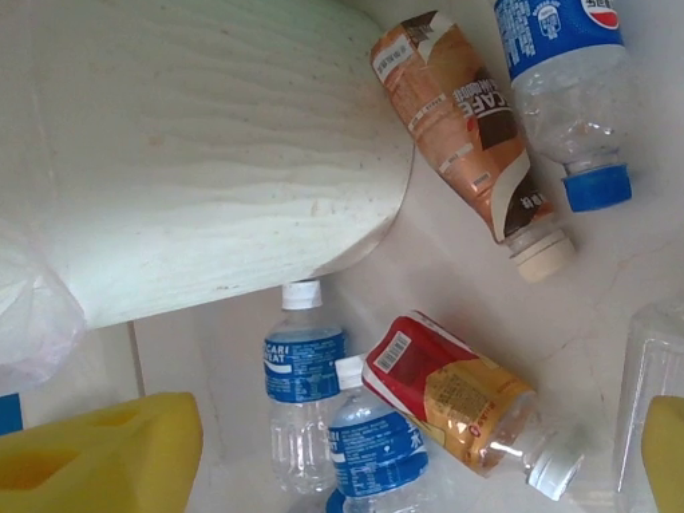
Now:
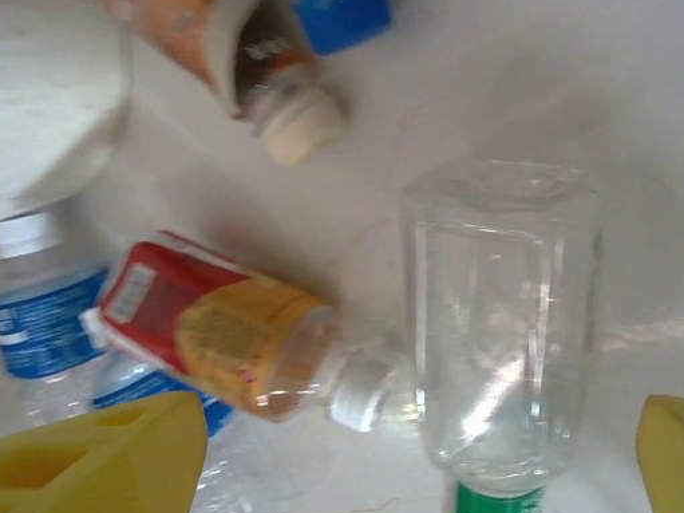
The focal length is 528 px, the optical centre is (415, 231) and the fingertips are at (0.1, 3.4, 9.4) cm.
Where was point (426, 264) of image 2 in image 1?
[643, 372]
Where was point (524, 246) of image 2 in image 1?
out of view
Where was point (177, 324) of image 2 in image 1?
[426, 382]
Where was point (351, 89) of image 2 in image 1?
[581, 233]
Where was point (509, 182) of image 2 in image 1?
out of view
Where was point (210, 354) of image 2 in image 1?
[447, 409]
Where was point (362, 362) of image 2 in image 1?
[559, 442]
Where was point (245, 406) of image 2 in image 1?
[463, 457]
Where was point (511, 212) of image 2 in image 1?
out of view
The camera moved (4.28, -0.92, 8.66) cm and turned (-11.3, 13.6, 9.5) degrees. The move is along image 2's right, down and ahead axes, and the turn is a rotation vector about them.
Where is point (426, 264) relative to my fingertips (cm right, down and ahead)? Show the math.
Same point in image 1: (643, 372)
Lens distortion: small
Without the rotation = (643, 372) rotated by (11.3, -13.6, -9.5) degrees = (512, 233)
Shift in x = 512 - 426 = 86 px
Pixels from centre = 512 - 415 = 97 px
Depth = (focal length × move right - pixels from centre × move ahead) / shift = (528 × 4.28 - 97 × 8.66) / 86 = (2259.84 - 840.02) / 86 = 1419.82 / 86 = 16.5 cm
Right of the camera = (x - centre x) × depth / focal length = (426 - 415) × 16.5 / 528 = 0.3 cm
Down from the camera = (y - centre y) × depth / focal length = (264 - 231) × 16.5 / 528 = 1.0 cm
From the fingertips = (right, down, depth) - fingertips = (0.3, 1.0, 16.5) - (0.1, 3.4, 9.4) = (0.2, -2.4, 7.1) cm
Between the fingers? no
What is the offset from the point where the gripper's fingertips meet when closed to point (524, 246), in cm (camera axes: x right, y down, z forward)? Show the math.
Same point in image 1: out of view, so can't triangulate
Estimated depth ≈ 14.3 cm
Right of the camera = (x - centre x) × depth / focal length = (524 - 415) × 14.3 / 528 = 3.0 cm
Down from the camera = (y - centre y) × depth / focal length = (246 - 231) × 14.3 / 528 = 0.4 cm
From the fingertips = (right, down, depth) - fingertips = (3.0, 0.4, 14.3) - (0.1, 3.4, 9.4) = (2.9, -3.0, 4.9) cm
Between the fingers? no
